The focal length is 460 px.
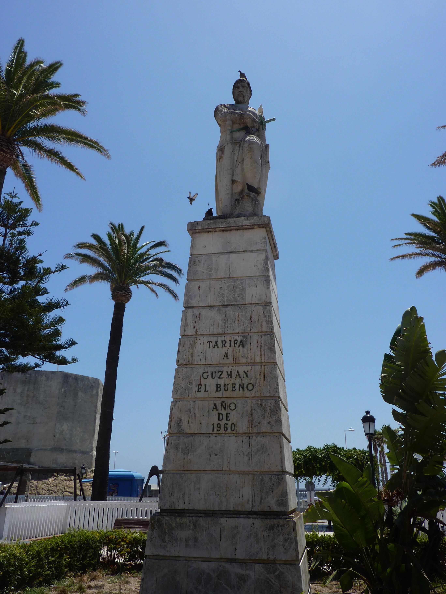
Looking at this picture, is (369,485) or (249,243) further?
(249,243)

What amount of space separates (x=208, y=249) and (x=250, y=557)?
4.54 metres

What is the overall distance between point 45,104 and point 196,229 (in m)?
10.0

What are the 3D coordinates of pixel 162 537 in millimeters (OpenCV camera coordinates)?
(-781, 3094, 5867)

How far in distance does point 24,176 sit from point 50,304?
5.00 metres

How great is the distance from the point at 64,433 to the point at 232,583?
1079 inches

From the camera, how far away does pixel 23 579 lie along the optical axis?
7594 mm

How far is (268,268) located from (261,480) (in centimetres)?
316

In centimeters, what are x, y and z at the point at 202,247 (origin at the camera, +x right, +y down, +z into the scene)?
(-35, -83, 773)

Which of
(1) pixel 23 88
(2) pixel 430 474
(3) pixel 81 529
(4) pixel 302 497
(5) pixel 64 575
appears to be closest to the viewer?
(2) pixel 430 474

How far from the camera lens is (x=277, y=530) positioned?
564 centimetres

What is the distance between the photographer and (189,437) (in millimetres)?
6344

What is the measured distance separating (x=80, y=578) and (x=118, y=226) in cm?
1581

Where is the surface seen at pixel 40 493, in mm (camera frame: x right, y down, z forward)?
(-10939, 11758, 27344)

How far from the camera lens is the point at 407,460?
287 inches

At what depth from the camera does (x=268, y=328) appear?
676 cm

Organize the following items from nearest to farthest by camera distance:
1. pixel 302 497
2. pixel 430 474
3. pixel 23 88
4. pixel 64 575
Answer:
pixel 430 474 → pixel 64 575 → pixel 23 88 → pixel 302 497

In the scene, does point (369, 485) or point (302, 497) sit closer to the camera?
point (369, 485)

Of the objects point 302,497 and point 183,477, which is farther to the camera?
point 302,497

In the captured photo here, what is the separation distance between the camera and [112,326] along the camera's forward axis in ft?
62.6

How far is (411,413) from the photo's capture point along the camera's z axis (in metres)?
7.01

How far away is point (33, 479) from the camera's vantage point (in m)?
28.8

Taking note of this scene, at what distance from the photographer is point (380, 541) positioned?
650 cm
